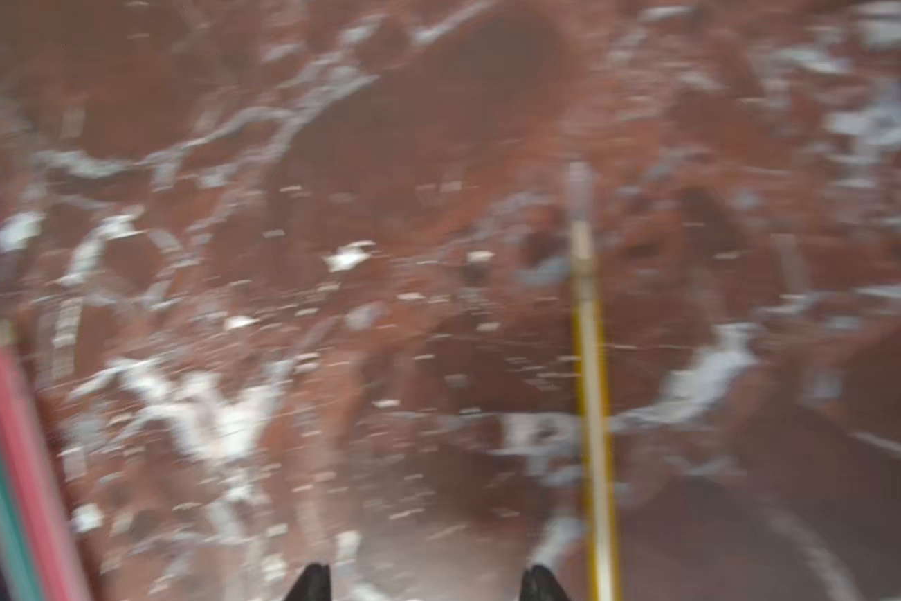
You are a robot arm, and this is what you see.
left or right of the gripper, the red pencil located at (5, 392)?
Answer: Left.
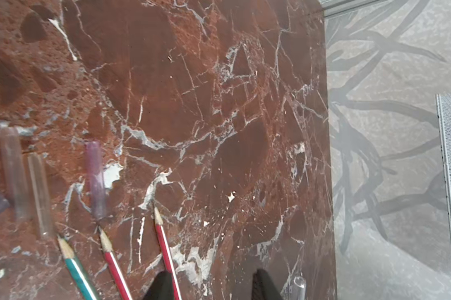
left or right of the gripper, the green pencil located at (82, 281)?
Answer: Left.
